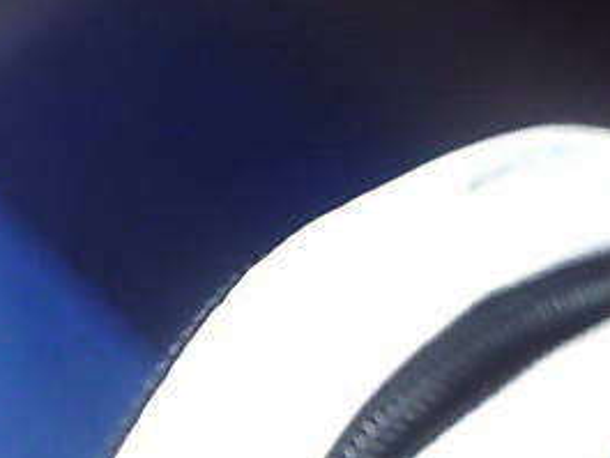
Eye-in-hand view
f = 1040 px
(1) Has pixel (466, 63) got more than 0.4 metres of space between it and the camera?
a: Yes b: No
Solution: b: No
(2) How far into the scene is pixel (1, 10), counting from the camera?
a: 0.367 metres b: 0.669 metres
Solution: a: 0.367 metres
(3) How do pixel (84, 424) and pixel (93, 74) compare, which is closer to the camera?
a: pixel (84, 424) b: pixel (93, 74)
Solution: b: pixel (93, 74)
